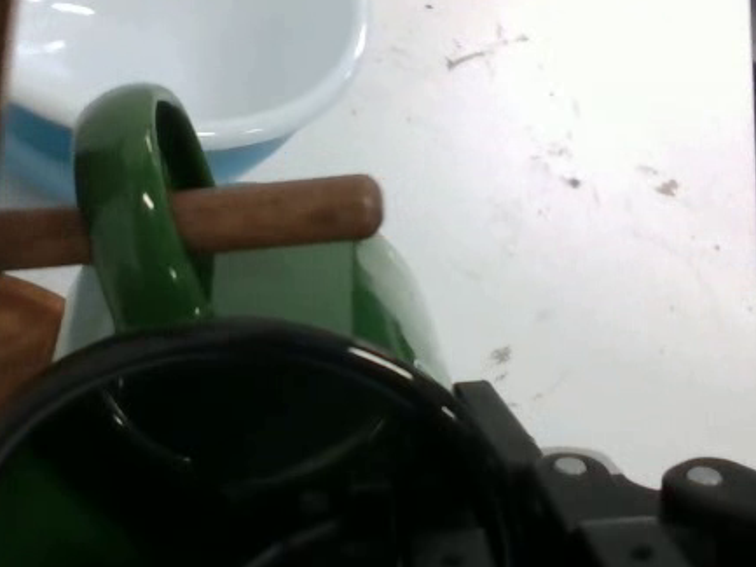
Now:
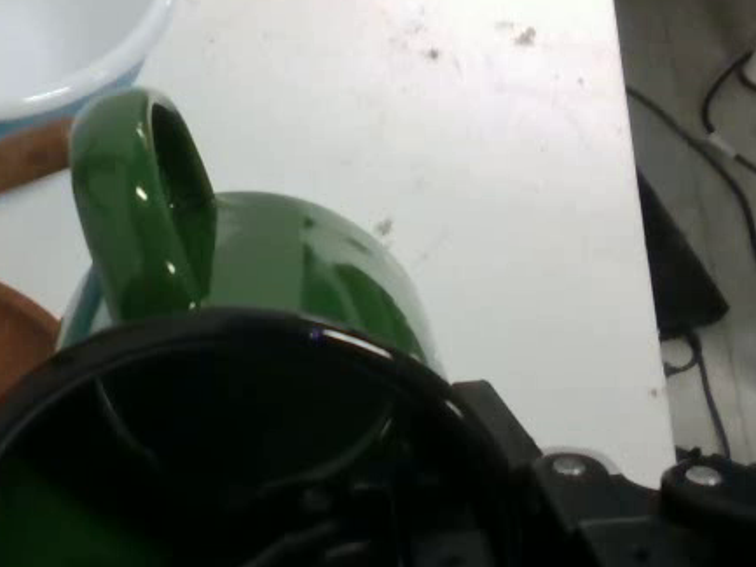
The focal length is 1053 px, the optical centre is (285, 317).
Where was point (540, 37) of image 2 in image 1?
[681, 191]
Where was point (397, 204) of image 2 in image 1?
[518, 333]
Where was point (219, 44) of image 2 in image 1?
[360, 119]
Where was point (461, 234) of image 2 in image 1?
[581, 381]
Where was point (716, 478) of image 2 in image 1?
on the gripper
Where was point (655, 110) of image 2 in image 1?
hidden
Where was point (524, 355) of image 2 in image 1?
hidden
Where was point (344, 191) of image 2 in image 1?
[467, 305]
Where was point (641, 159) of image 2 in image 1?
hidden
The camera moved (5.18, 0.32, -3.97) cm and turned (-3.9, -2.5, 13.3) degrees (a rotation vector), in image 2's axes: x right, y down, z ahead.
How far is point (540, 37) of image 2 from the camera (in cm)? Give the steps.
Match in image 1: (681, 191)
Lens distortion: small
With the camera's turn undone = (681, 191) rotated by (3.9, 2.5, -13.3) degrees = (690, 19)
Shift in x = 690 − 540 = 150 px
Pixels from centre = 690 − 285 = 405 px
Depth = (focal length × move right − pixels from centre × move ahead) / shift = (1053 × 5.18 − 405 × (-3.97)) / 150 = (5454.54 − (-1607.85)) / 150 = 7062.39 / 150 = 47.1 cm
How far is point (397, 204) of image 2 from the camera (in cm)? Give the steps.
Match in image 1: (518, 333)
Lens distortion: small
With the camera's turn undone = (518, 333) rotated by (3.9, 2.5, -13.3) degrees = (556, 202)
Shift in x = 556 − 397 = 159 px
Pixels from centre = 556 − 285 = 271 px
Depth = (focal length × move right − pixels from centre × move ahead) / shift = (1053 × 5.18 − 271 × (-3.97)) / 159 = (5454.54 − (-1075.87)) / 159 = 6530.41 / 159 = 41.1 cm
